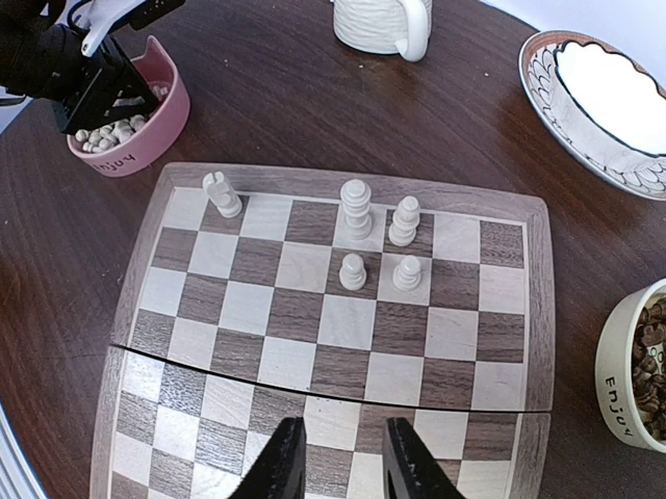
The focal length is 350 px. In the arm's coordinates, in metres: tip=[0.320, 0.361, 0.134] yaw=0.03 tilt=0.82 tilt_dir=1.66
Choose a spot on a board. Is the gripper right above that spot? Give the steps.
Board: at (236, 298)
Going straight down, the gripper lands at: (355, 414)
Gap right in the picture ≈ -0.070 m
Gap up in the picture ≈ 0.067 m
Picture right, in the arm's axes = (cos(yaw), sin(yaw)) = (cos(0.03), sin(0.03)) = (1.000, 0.030)
Picture up, in the arm's axes = (-sin(yaw), cos(yaw)) = (-0.030, 1.000)
Move = gap right × picture right + gap up × picture up = -0.070 × (1.000, 0.030) + 0.067 × (-0.030, 1.000) = (-0.072, 0.065) m
Target = tip + move = (0.320, 0.361) + (-0.072, 0.065) = (0.248, 0.426) m
Length of the move = √((-0.072)² + 0.065²) = 0.097 m
Lined up (within 0.02 m)? 0.097 ≥ 0.02, so no
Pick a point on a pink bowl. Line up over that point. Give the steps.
Pink bowl: at (130, 156)
Going straight down, the gripper lands at: (355, 414)
Gap right in the picture ≈ -0.184 m
Gap up in the picture ≈ 0.189 m
Picture right, in the arm's axes = (cos(yaw), sin(yaw)) = (cos(0.03), sin(0.03)) = (1.000, 0.030)
Picture up, in the arm's axes = (-sin(yaw), cos(yaw)) = (-0.030, 1.000)
Move = gap right × picture right + gap up × picture up = -0.184 × (1.000, 0.030) + 0.189 × (-0.030, 1.000) = (-0.190, 0.183) m
Target = tip + move = (0.320, 0.361) + (-0.190, 0.183) = (0.130, 0.544) m
Length of the move = √((-0.190)² + 0.183²) = 0.264 m
Lined up before the move (within 0.02 m)? 0.264 ≥ 0.02, so no
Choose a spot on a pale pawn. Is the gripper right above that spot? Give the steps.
Pale pawn: at (219, 187)
Going straight down, the gripper lands at: (355, 414)
Gap right in the picture ≈ -0.075 m
Gap up in the picture ≈ 0.125 m
Picture right, in the arm's axes = (cos(yaw), sin(yaw)) = (cos(0.03), sin(0.03)) = (1.000, 0.030)
Picture up, in the arm's axes = (-sin(yaw), cos(yaw)) = (-0.030, 1.000)
Move = gap right × picture right + gap up × picture up = -0.075 × (1.000, 0.030) + 0.125 × (-0.030, 1.000) = (-0.079, 0.123) m
Target = tip + move = (0.320, 0.361) + (-0.079, 0.123) = (0.241, 0.484) m
Length of the move = √((-0.079)² + 0.123²) = 0.146 m
Lined up (within 0.02 m)? 0.146 ≥ 0.02, so no
